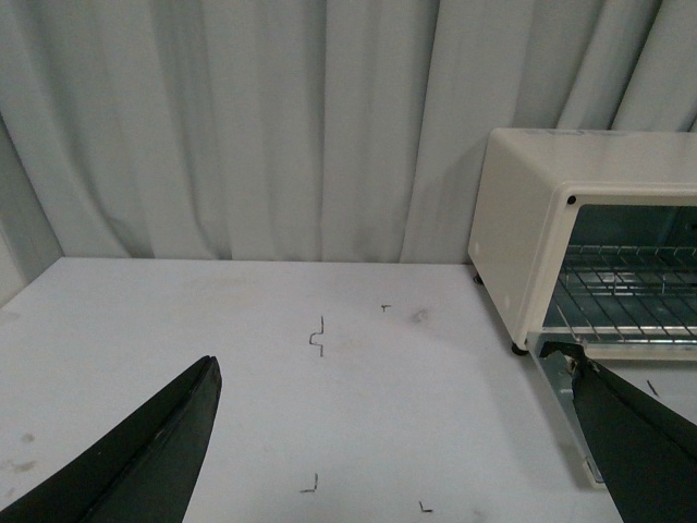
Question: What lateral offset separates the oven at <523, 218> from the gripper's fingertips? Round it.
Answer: Right 16 centimetres

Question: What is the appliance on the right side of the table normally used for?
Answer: Toasting or heating food.

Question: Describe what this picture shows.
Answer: A cream-coloured toaster oven with its door open sits at the right of a white table marked with small black lines, in front of a pale grey curtain, with two dark gripper fingers in the foreground.

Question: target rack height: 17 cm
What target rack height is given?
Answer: The target rack height is 17 cm.

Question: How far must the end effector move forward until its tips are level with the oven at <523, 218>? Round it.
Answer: 31 centimetres

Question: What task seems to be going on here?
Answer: Possibly opening or closing the toaster oven door.

